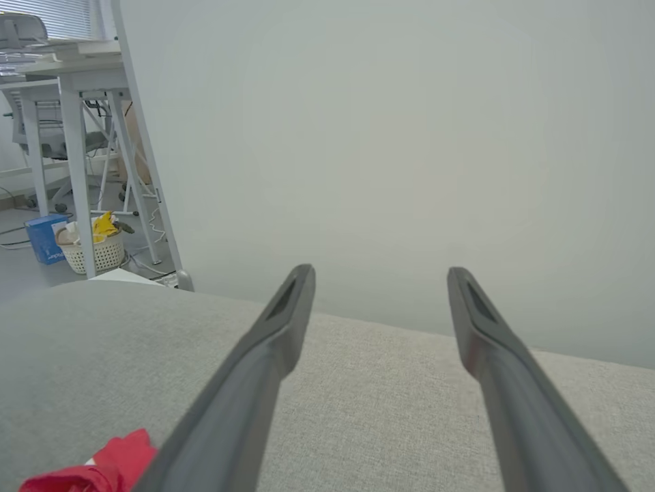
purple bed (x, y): Not found.
